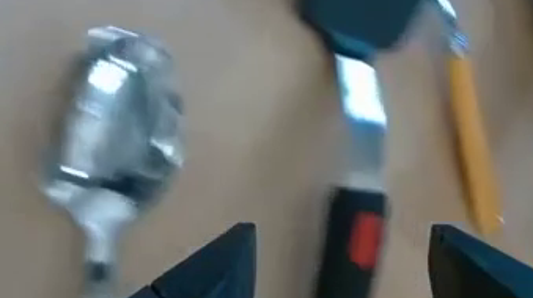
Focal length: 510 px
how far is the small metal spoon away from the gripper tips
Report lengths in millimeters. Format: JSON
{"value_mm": 86}

